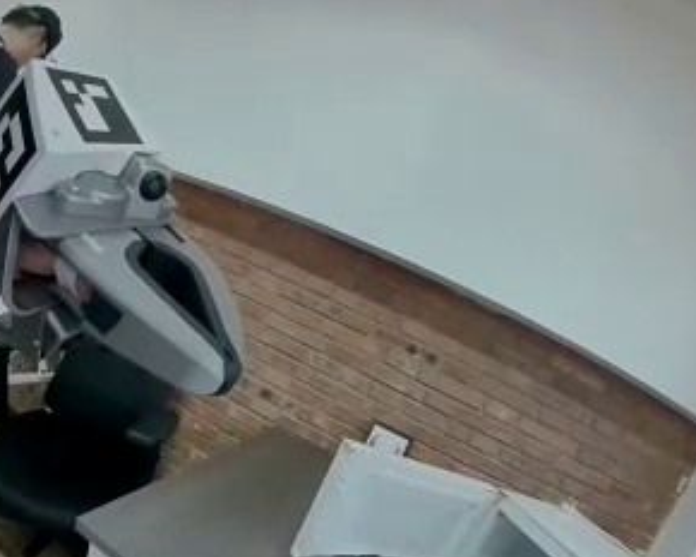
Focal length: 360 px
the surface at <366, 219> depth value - 111.1 centimeters
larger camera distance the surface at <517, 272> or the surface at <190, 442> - the surface at <190, 442>
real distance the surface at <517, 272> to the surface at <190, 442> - 127.5 centimeters
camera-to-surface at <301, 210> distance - 115.9 centimeters
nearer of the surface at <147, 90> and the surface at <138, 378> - the surface at <138, 378>
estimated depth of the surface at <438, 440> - 106.4 centimeters
